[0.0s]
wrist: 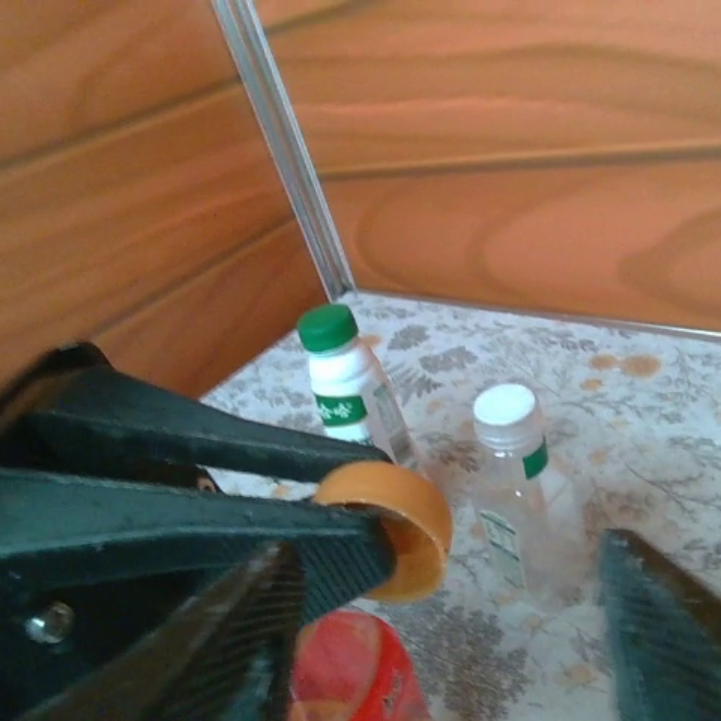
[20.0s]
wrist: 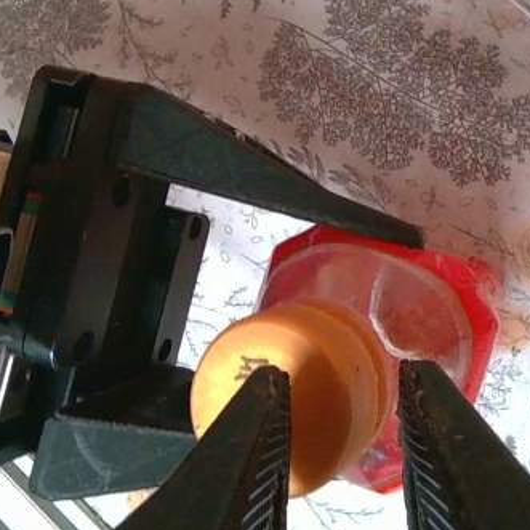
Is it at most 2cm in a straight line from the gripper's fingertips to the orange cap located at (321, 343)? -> yes
